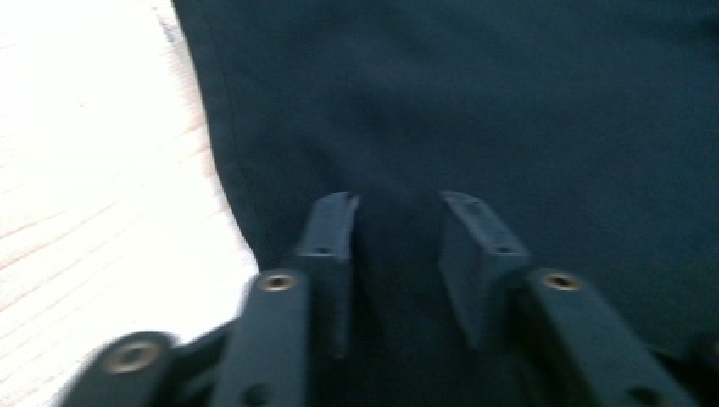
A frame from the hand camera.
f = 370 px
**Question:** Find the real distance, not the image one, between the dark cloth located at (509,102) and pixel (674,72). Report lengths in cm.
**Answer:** 8.6 cm

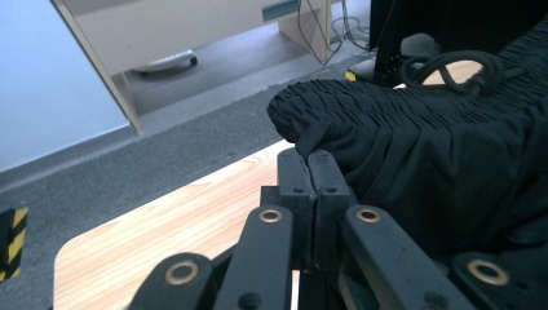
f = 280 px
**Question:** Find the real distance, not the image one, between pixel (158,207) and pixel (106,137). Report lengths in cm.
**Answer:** 116.3 cm

